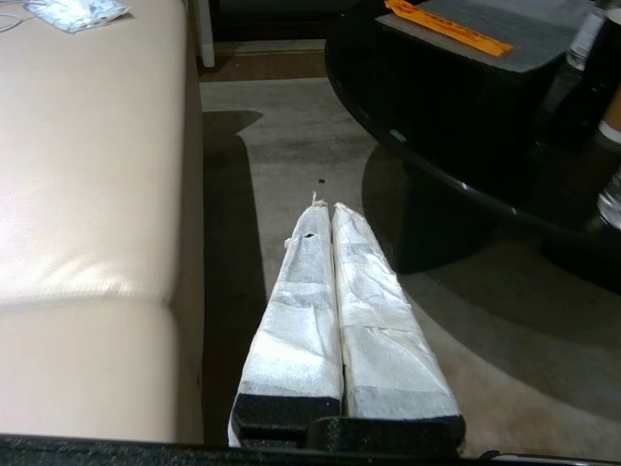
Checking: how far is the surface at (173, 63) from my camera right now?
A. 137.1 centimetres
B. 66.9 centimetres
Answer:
B
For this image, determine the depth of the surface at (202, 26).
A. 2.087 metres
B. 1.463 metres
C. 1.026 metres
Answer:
B
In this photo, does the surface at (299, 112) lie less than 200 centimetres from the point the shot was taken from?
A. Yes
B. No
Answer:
A
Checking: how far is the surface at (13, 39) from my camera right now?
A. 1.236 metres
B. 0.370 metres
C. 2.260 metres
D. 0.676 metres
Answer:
D
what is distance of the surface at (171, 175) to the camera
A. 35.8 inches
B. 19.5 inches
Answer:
B
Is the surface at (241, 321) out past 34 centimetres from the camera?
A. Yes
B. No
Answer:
A
